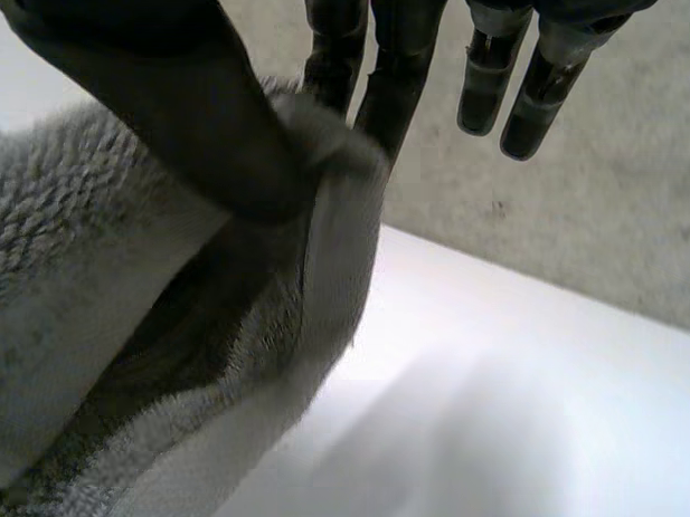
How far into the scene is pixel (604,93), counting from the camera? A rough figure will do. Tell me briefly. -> 0.49 m or so.
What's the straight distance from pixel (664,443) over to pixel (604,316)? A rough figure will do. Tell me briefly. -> 0.19 m
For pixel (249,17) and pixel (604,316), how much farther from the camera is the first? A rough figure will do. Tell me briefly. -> I'd say 0.22 m.
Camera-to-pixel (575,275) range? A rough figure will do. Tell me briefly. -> Looks like 0.55 m.
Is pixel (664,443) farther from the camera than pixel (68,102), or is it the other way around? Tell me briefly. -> Pixel (68,102), by depth.
